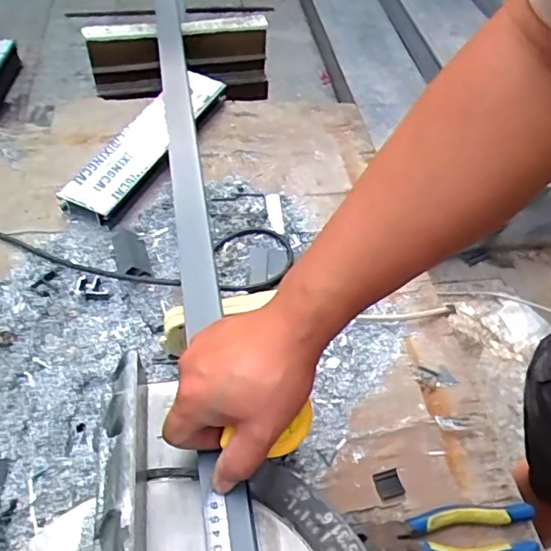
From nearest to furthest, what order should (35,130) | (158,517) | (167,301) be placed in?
(158,517), (167,301), (35,130)

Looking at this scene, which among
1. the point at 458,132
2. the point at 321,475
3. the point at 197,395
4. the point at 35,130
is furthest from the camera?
the point at 35,130

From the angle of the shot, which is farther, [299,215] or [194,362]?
[299,215]

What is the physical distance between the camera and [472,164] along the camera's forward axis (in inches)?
13.31

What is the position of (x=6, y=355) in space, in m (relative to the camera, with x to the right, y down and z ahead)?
(-0.293, 0.087, 0.604)

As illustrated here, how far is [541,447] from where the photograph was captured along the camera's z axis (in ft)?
2.473

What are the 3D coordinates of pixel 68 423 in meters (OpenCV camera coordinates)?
(-0.211, 0.150, 0.563)

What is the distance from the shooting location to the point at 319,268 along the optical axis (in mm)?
379

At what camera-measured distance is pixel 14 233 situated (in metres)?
0.731

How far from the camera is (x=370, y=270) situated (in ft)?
1.234

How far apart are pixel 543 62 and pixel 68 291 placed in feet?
1.824

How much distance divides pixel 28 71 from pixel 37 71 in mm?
110

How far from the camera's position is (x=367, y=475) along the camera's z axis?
21.74 inches

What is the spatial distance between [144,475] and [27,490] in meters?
0.125

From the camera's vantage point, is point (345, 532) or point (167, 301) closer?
point (345, 532)

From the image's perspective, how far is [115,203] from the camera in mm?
734

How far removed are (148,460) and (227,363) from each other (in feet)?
0.481

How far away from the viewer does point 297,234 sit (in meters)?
0.744

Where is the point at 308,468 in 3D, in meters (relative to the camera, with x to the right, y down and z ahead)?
(0.033, 0.193, 0.552)

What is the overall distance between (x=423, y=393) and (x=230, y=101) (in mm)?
592

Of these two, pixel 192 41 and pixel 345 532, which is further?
pixel 192 41

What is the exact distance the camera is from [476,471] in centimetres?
55.8

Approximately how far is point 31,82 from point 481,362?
7.093 ft
